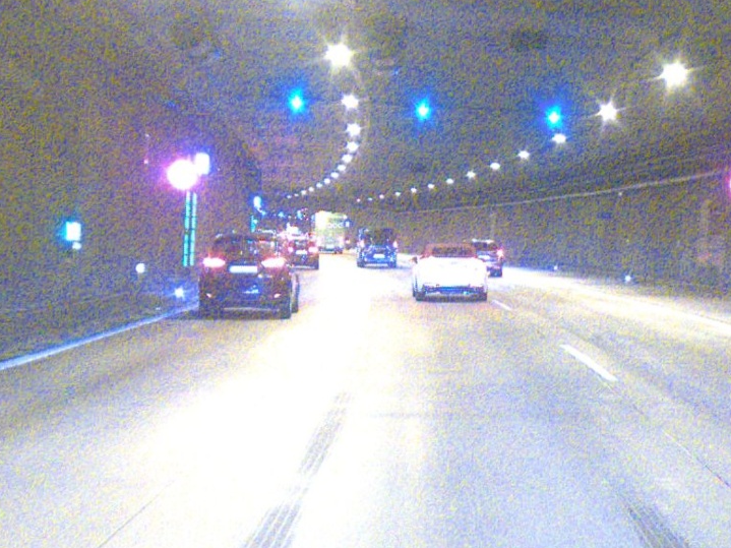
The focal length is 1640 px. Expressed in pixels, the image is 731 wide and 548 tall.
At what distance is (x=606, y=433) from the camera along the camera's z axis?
13.1 meters

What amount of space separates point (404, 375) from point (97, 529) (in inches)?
397

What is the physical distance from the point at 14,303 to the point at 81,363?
7.05 metres

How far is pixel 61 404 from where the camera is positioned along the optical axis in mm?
15417

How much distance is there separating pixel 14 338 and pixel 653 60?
1811cm

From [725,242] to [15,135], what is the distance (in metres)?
27.4

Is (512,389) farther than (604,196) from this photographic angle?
No

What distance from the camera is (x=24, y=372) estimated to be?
1895 centimetres

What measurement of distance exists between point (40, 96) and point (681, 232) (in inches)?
1253

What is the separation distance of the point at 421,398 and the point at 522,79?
26.0m

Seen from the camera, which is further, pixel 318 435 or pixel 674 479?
pixel 318 435

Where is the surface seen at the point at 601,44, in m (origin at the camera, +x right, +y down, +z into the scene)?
(5.17, -4.80, 35.64)

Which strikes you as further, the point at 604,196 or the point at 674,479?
the point at 604,196

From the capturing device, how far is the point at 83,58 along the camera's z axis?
31647 millimetres

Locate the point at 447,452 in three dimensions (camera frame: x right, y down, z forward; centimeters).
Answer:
(61, 125, 1206)

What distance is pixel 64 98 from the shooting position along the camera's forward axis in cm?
3009

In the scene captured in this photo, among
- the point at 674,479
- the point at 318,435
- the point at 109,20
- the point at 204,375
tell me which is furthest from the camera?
the point at 109,20

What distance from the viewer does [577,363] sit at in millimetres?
20582

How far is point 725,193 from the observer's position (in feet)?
161

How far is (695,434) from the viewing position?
519 inches

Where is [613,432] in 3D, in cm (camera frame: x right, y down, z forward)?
(203, 124, 1339)

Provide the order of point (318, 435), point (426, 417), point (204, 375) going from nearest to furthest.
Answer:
point (318, 435)
point (426, 417)
point (204, 375)

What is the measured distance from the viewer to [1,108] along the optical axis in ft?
84.6
